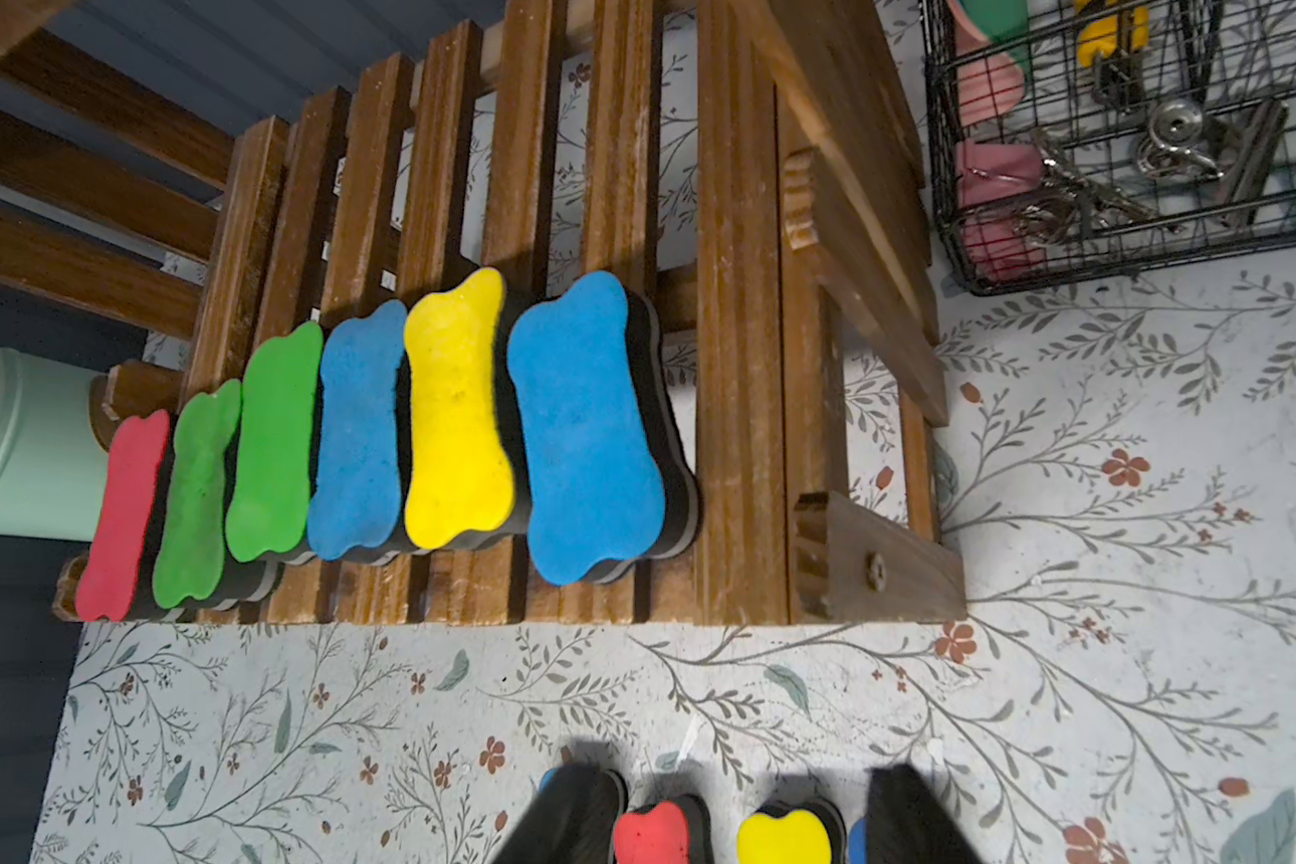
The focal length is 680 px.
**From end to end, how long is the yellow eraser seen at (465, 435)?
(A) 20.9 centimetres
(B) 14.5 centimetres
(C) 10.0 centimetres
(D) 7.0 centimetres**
(D)

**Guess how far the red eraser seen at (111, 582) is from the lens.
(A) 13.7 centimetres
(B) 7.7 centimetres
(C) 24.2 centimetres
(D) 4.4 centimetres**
(C)

